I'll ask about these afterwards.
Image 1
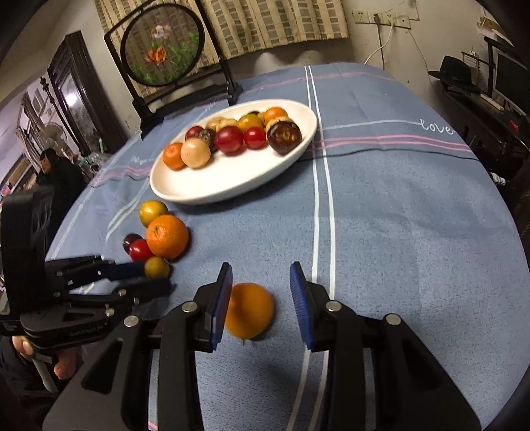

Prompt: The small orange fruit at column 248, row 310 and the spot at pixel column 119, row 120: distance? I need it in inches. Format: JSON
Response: {"estimate_in": 78.4}

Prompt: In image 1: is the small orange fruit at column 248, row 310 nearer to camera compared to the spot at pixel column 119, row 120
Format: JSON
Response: {"estimate": true}

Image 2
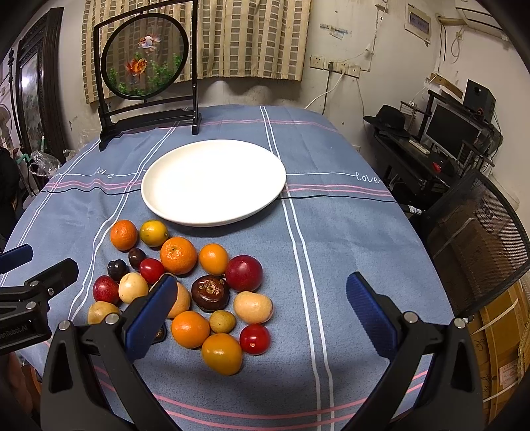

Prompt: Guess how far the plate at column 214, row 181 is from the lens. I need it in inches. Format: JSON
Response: {"estimate_in": 14.4}

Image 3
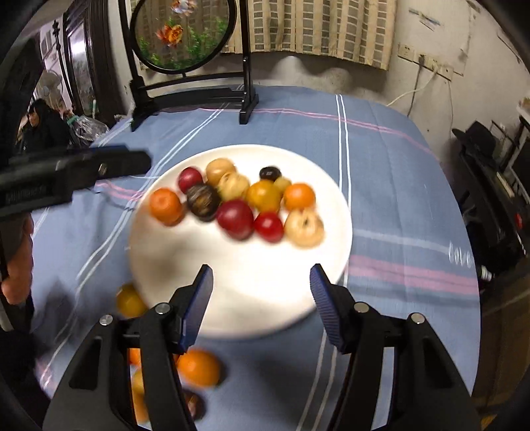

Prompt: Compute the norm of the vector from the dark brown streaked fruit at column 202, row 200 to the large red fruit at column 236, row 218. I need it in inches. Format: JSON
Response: {"estimate_in": 2.1}

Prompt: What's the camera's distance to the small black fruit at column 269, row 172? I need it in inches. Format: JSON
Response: {"estimate_in": 10.3}

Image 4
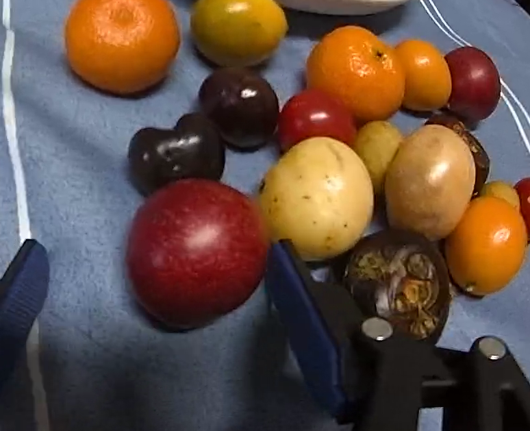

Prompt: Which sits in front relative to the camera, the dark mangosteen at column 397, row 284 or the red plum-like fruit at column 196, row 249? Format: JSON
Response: {"estimate": "red plum-like fruit"}

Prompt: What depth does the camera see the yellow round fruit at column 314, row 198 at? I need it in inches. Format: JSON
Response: {"estimate_in": 4.8}

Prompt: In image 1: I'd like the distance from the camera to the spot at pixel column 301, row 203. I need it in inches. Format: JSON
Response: {"estimate_in": 7.6}

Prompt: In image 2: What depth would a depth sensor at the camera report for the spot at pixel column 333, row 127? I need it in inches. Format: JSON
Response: {"estimate_in": 24.9}

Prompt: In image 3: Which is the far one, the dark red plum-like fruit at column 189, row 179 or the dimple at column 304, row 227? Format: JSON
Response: {"estimate": "dark red plum-like fruit"}

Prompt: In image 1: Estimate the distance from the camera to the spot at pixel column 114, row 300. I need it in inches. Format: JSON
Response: {"estimate_in": 4.2}

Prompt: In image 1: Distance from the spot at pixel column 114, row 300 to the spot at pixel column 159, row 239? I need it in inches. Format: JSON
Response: {"estimate_in": 3.1}

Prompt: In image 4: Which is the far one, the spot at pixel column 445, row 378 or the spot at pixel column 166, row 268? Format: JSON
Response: {"estimate": "spot at pixel column 166, row 268"}

